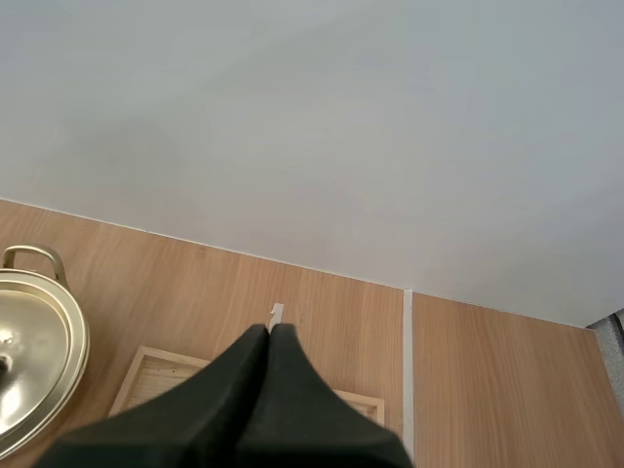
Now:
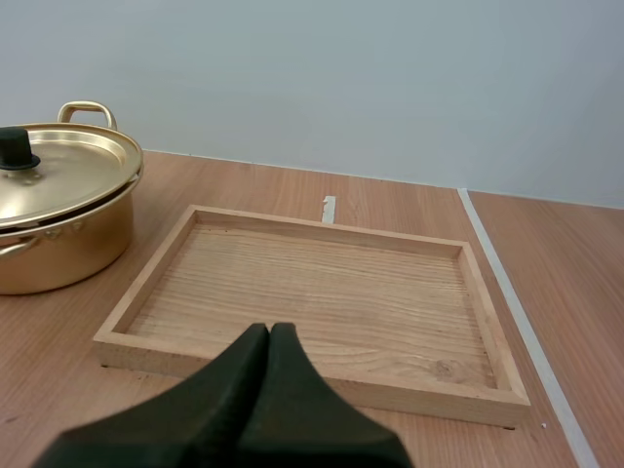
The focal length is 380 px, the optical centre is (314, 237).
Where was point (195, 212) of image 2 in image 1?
[144, 356]
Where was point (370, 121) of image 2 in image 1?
[325, 238]
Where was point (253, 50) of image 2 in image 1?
[203, 173]
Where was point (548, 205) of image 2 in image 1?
[483, 314]
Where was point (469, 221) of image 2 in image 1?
[401, 342]
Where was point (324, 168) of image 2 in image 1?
[279, 258]
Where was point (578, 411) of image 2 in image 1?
out of view
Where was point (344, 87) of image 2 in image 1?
[299, 212]
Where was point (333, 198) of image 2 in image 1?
[281, 307]
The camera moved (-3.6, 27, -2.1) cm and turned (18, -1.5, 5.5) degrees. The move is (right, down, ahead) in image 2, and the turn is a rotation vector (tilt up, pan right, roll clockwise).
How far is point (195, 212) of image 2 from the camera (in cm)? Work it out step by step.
Match in image 1: (144, 356)
Lens distortion: small
Without the rotation = (144, 356) rotated by (-18, 1.5, -5.5) degrees = (147, 524)
Parallax in y = 524 - 212 = 312 px
Pixels from centre = 524 - 237 = 287 px
Depth = (focal length * move down - pixels from centre * move ahead) / parallax = (380 * 27 - 287 * (-2.1)) / 312 = (10260 - (-602.7)) / 312 = 10862.7 / 312 = 34.8 cm
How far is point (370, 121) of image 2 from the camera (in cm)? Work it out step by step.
Match in image 1: (325, 238)
Lens distortion: small
Without the rotation = (325, 238) rotated by (-18, 1.5, -5.5) degrees = (342, 360)
Parallax in y = 360 - 121 = 239 px
Pixels from centre = 360 - 237 = 123 px
Depth = (focal length * move down - pixels from centre * move ahead) / parallax = (380 * 27 - 123 * (-2.1)) / 239 = (10260 - (-258.3)) / 239 = 10518.3 / 239 = 44.0 cm
